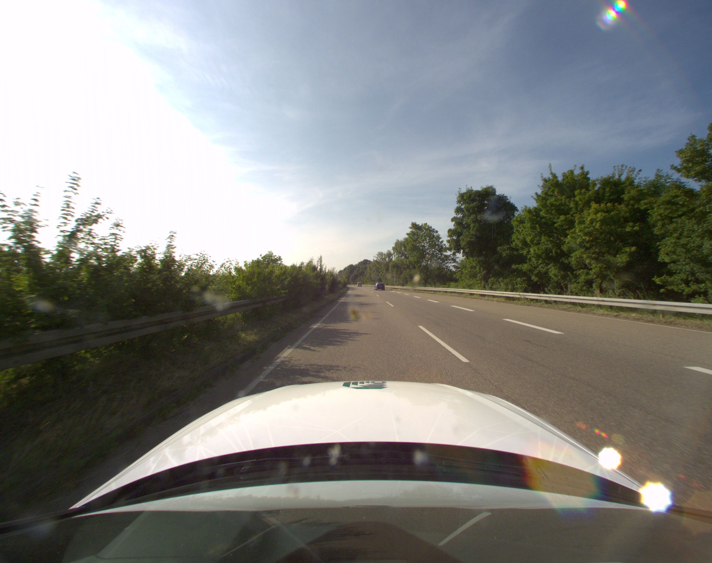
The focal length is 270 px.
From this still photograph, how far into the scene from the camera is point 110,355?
11.7 ft

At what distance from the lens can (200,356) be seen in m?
4.81

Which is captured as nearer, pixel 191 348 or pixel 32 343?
pixel 32 343

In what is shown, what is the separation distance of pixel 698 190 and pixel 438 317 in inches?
380

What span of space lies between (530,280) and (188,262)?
85.5 feet

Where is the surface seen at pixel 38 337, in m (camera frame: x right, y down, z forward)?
(-3.19, 0.56, 2.64)

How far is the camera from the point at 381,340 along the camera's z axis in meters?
6.99

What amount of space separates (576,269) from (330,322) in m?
16.4

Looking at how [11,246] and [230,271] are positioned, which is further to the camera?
[230,271]

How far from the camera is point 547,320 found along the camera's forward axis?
1029 centimetres

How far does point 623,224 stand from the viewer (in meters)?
13.8

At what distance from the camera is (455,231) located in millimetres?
26722

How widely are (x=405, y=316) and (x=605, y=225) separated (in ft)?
37.2

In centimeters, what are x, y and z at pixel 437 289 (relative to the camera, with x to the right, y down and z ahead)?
(954, 119, 3312)

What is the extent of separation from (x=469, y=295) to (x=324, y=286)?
14238 millimetres

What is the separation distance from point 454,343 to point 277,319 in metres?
6.02

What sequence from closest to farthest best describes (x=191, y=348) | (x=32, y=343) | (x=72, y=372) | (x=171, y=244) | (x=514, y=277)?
1. (x=32, y=343)
2. (x=72, y=372)
3. (x=171, y=244)
4. (x=191, y=348)
5. (x=514, y=277)

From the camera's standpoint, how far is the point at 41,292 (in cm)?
282

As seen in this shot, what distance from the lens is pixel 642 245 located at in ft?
43.4

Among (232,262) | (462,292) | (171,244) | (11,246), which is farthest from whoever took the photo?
(462,292)

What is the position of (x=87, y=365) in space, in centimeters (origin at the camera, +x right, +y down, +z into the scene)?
(-357, 110, 347)

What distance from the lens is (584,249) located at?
1509 cm

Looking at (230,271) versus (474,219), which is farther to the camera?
(474,219)
